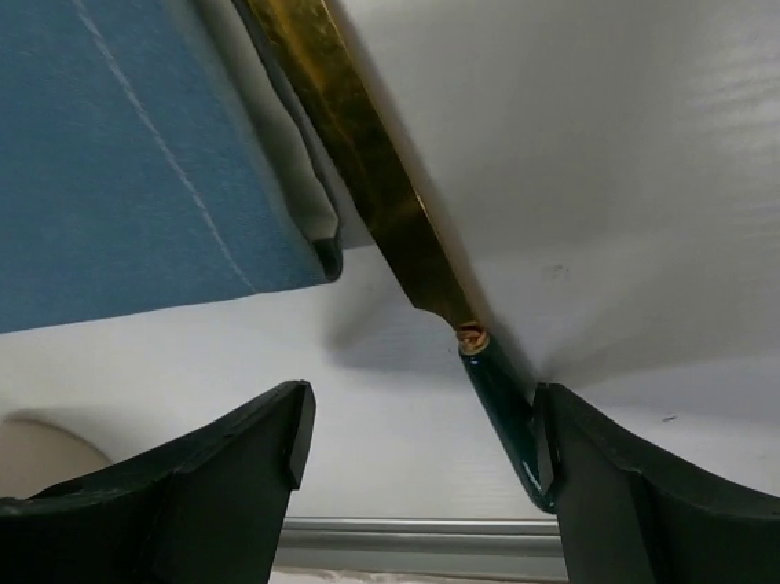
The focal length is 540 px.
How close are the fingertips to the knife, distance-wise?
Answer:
I estimate 9.2 cm.
